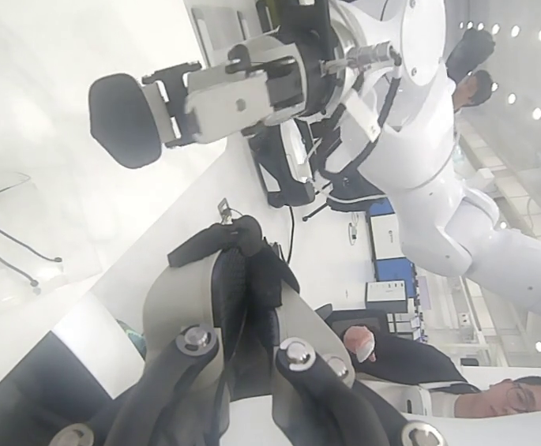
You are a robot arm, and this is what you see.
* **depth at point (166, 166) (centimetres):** 47.8
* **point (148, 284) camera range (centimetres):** 134.0
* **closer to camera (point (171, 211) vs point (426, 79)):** point (426, 79)
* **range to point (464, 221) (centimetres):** 50.2
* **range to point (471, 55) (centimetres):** 217.6
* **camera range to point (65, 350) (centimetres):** 61.3
